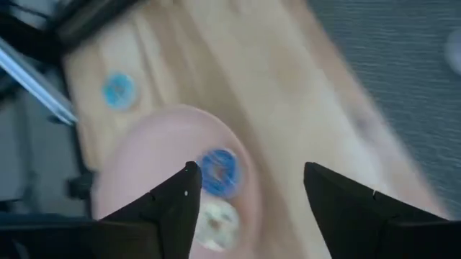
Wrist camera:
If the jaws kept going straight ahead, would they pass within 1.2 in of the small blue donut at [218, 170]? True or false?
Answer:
false
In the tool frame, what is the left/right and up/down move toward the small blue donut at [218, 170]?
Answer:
Move 0.9 in to the left and 2.2 in down.
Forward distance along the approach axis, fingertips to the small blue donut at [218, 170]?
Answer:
The small blue donut at [218, 170]: 3.8 in.
